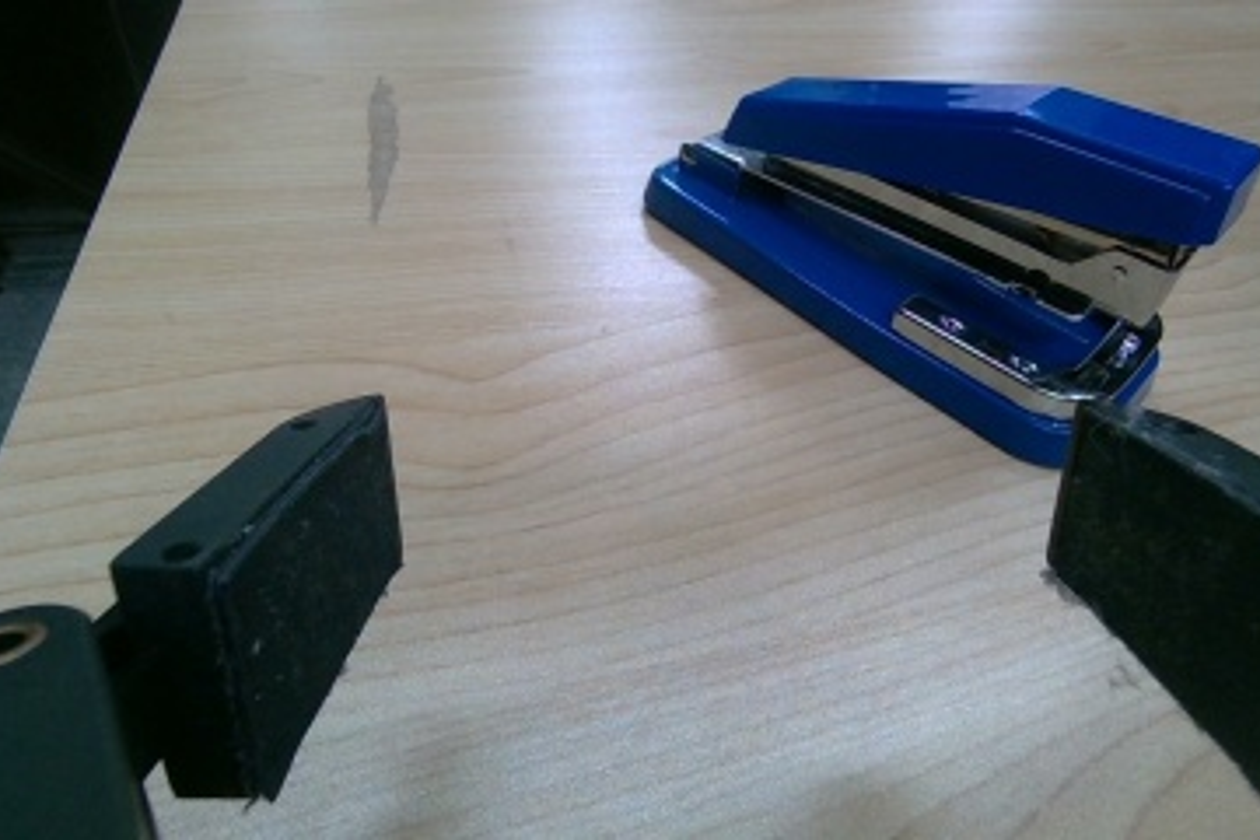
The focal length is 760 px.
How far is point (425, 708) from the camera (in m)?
0.118
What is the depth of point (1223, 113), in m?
0.301
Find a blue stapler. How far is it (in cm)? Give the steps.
Location: (974, 222)
Endpoints: (747, 94), (1155, 311)
Apparent span = √((1155 − 747)² + (311 − 94)²) = 462 px
Physical span ≈ 10.5 cm
Distance from the camera = focal length × physical span ÷ apparent span = 760 × 10.5 ÷ 462 = 17.3 cm
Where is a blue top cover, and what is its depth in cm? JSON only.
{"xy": [1058, 152], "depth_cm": 14.6}
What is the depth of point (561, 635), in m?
0.128
